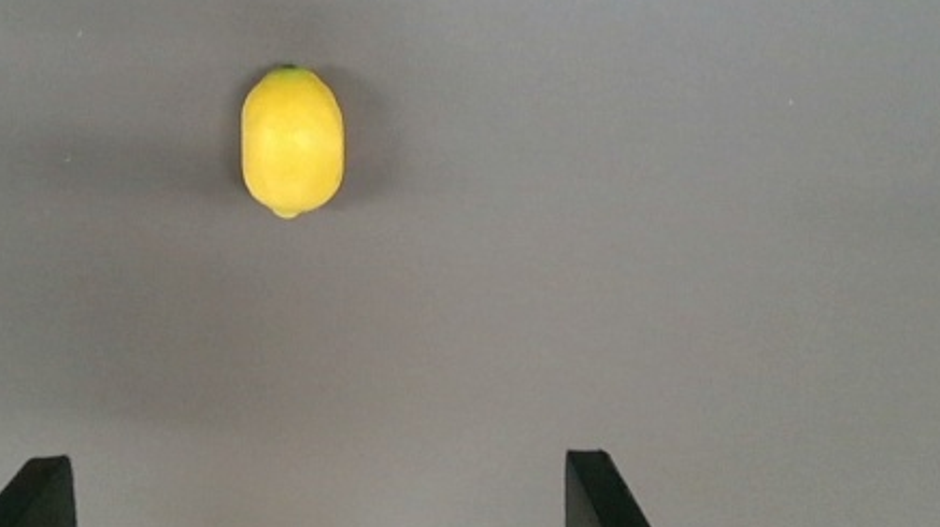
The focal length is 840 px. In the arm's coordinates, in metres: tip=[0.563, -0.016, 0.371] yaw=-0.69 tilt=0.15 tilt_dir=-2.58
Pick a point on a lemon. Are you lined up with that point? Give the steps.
Lemon: pixel (291, 112)
Spot straight below the gripper: (380, 105)
Gap right in the picture ≈ -0.049 m
Gap up in the picture ≈ 0.006 m
Picture right, in the arm's axes = (cos(yaw), sin(yaw)) = (cos(-0.69), sin(-0.69)) = (0.771, -0.637)
Picture up, in the arm's axes = (-sin(yaw), cos(yaw)) = (0.637, 0.771)
Move = gap right × picture right + gap up × picture up = -0.049 × (0.771, -0.637) + 0.006 × (0.637, 0.771) = (-0.034, 0.036) m
Goal = tip + move = (0.563, -0.016) + (-0.034, 0.036) = (0.529, 0.020) m
Length of the move = √((-0.034)² + 0.036²) = 0.050 m
Lined up (within 0.02 m)? 0.050 ≥ 0.02, so no
